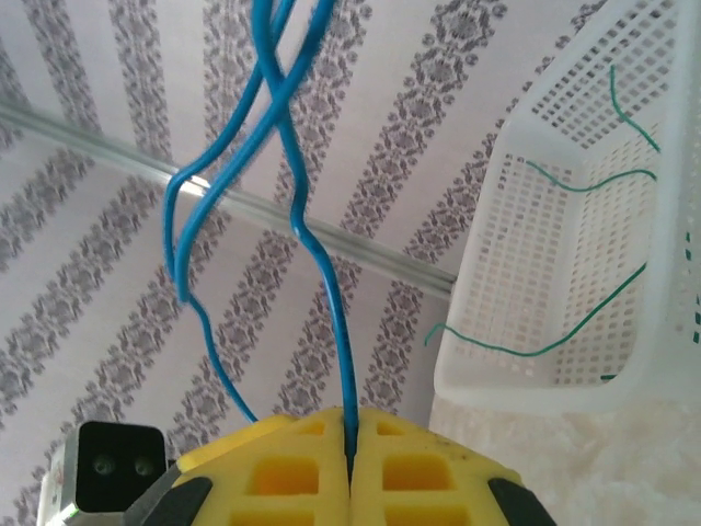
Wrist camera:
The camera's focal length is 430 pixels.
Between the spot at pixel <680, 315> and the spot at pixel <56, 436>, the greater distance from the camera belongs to the spot at pixel <56, 436>.
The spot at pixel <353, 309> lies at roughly 80.5 cm from the camera.
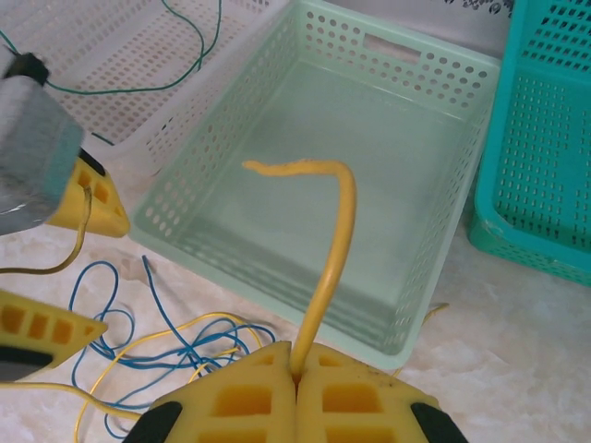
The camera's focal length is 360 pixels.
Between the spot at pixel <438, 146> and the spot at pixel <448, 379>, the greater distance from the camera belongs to the spot at pixel <438, 146>.
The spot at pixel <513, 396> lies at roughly 32.6 cm from the camera.
